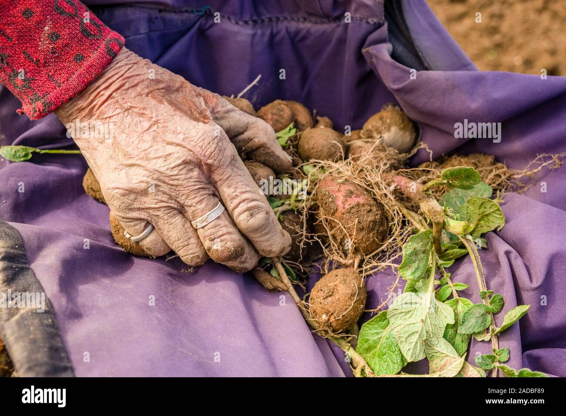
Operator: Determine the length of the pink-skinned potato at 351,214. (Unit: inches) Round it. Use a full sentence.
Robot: End to end, the pink-skinned potato at 351,214 spans about 2 inches.
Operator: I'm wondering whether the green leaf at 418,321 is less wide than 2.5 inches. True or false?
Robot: True.
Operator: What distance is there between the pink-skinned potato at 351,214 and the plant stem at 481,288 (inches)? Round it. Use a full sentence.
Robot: The pink-skinned potato at 351,214 and the plant stem at 481,288 sit about 3 inches from each other.
